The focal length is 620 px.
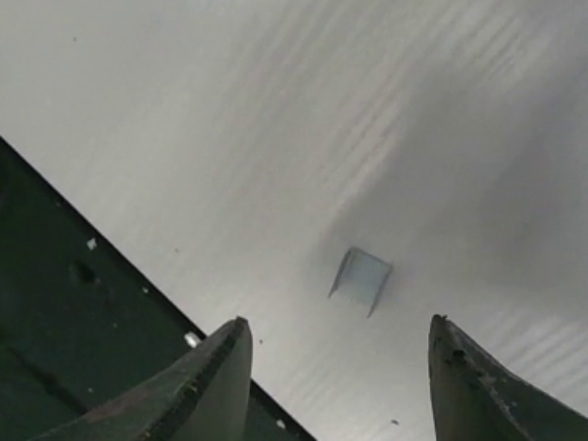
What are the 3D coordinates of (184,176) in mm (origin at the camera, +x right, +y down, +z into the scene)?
(-31, -12, 181)

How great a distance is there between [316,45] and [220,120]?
3.5cm

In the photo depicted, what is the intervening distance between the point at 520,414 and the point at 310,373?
10.7 centimetres

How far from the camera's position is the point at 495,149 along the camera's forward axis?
144mm

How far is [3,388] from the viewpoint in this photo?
0.781 feet

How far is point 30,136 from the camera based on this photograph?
19.9 centimetres

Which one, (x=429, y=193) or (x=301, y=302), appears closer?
(x=429, y=193)

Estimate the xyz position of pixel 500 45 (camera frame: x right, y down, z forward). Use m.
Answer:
(0.046, -0.040, 0.137)

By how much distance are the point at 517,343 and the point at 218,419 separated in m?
0.09

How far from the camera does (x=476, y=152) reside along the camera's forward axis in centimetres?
14.6

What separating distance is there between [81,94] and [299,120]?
2.68 inches

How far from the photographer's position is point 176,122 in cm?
17.7

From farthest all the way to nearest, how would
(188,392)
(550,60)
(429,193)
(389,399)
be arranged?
(389,399), (429,193), (550,60), (188,392)

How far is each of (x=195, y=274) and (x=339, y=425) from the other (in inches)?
2.53

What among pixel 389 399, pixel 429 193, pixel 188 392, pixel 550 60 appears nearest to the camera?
pixel 188 392

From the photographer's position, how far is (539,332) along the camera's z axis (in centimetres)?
15.4

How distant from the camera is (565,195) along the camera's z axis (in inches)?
5.56

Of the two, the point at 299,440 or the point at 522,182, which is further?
the point at 299,440

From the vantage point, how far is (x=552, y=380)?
0.16 m

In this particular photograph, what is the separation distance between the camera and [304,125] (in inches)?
6.38

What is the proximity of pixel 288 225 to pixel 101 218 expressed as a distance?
0.06 m

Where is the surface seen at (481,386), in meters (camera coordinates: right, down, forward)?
(0.030, 0.026, 0.095)
